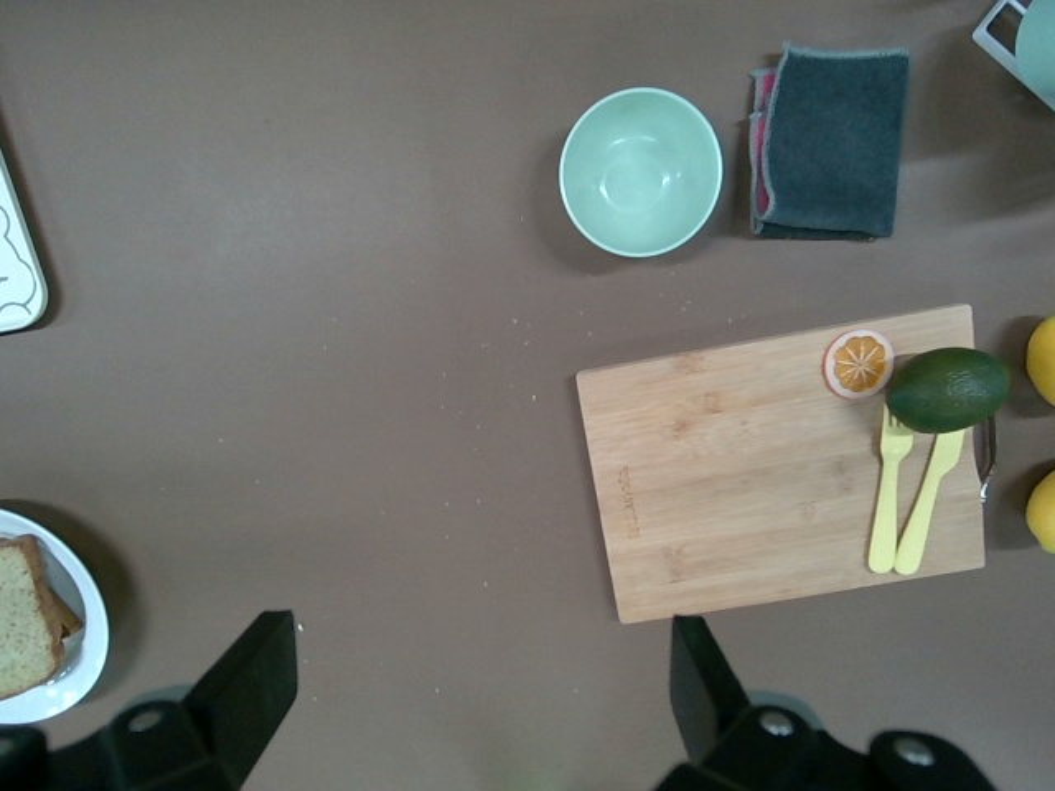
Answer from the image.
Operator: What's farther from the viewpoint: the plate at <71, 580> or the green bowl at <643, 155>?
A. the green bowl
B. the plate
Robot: B
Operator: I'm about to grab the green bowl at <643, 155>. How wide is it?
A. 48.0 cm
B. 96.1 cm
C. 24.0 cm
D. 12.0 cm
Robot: D
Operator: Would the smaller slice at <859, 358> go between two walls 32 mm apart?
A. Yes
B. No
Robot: B
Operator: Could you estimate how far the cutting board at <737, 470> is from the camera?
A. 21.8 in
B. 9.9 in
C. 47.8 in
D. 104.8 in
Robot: A
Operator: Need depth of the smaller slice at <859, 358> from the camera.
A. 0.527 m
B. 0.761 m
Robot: A
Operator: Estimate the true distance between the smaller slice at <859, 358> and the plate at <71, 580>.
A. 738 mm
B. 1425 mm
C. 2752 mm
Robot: A
